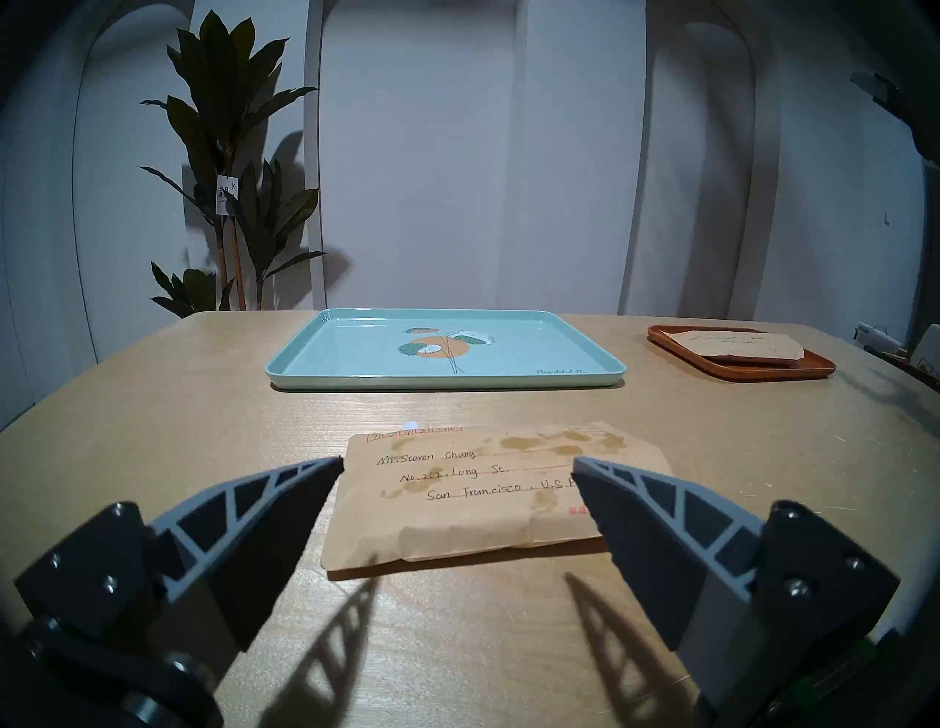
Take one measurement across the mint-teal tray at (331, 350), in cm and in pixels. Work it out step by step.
True span ≈ 34.4 cm
Edges: (279, 350), (604, 349)
Span in the image = √((604 − 279)² + (350 − 349)²) = 325 px
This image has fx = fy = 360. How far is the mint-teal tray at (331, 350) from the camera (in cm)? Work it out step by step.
Depth = focal length × true span ÷ span in the image = 360 × 34.4 ÷ 325 = 38.1 cm
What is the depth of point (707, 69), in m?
1.377
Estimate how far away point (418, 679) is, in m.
0.108
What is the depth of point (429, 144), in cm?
140.0
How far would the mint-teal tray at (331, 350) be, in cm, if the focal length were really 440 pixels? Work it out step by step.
Depth = focal length × true span ÷ span in the image = 440 × 34.4 ÷ 325 = 46.6 cm
